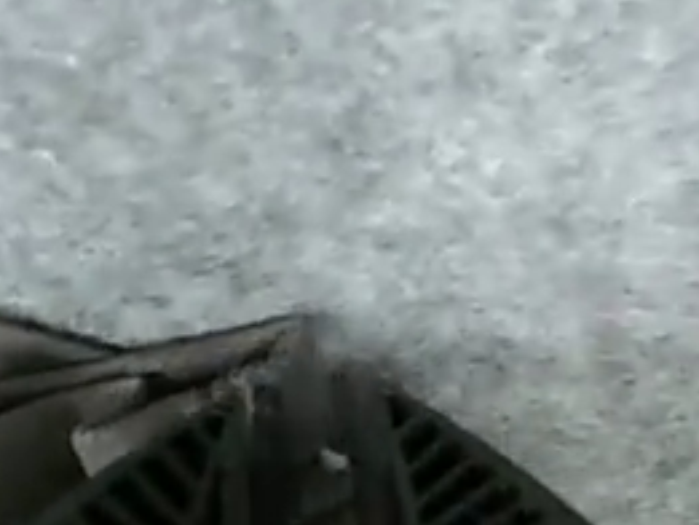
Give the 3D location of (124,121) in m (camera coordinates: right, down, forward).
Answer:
(-0.024, -0.015, 0.127)

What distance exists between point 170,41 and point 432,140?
0.093 ft

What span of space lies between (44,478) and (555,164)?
0.07 metres

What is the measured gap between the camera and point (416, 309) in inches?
5.31

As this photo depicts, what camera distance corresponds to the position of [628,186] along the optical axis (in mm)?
125

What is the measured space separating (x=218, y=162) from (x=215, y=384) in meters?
0.03

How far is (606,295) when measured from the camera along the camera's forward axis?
13.1cm

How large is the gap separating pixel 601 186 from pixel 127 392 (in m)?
0.06

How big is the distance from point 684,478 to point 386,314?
4.0 centimetres

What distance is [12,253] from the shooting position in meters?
0.14

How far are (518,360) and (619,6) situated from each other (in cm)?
4.1

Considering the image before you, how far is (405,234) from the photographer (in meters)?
0.13

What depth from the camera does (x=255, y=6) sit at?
0.12 m

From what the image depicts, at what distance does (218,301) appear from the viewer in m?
0.14

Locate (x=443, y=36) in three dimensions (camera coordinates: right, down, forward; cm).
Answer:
(0.9, -2.2, 11.9)

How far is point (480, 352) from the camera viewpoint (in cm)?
13.7

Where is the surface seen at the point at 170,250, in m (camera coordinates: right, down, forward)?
(-0.020, -0.001, 0.135)

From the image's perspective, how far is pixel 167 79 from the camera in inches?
4.90
